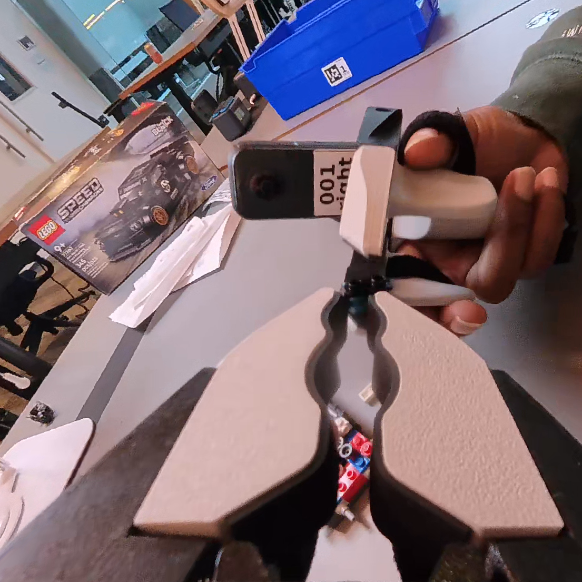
Which is closer to where the photo was taken from, point (x=116, y=171) or point (x=18, y=69)?
point (x=116, y=171)
Which is closer to where the photo was taken from, point (x=335, y=494) or point (x=138, y=98)?
point (x=335, y=494)
Which is closer to where the photo was taken from, point (x=235, y=8) or point (x=26, y=313)?
point (x=235, y=8)
